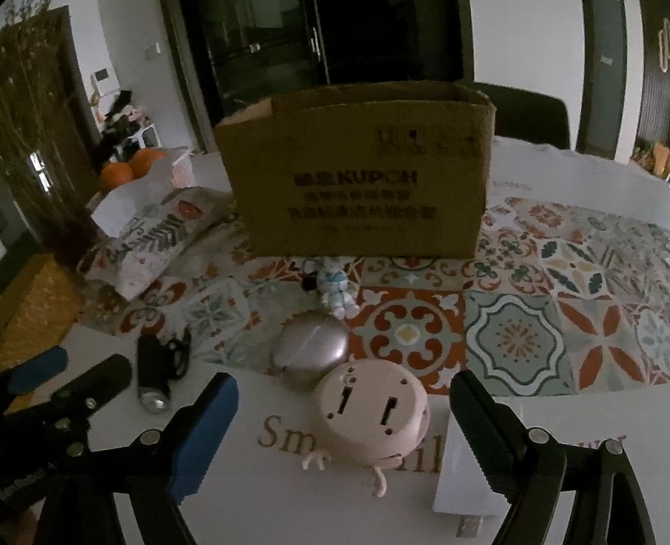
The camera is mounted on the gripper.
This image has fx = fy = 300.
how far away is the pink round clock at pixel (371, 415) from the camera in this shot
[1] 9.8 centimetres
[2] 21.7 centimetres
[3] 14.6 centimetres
[3]
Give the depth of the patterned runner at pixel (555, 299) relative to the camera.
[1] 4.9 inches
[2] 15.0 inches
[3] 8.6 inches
[3]
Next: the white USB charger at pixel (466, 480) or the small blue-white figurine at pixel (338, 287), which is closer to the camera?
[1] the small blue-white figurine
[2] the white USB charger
[2]
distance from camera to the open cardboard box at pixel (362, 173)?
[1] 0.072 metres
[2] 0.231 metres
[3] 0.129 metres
[2]
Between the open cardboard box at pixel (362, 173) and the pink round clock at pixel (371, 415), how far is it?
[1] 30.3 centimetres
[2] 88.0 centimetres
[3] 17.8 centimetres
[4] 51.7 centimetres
[3]
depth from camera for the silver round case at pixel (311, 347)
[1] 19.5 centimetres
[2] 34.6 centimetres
[1]
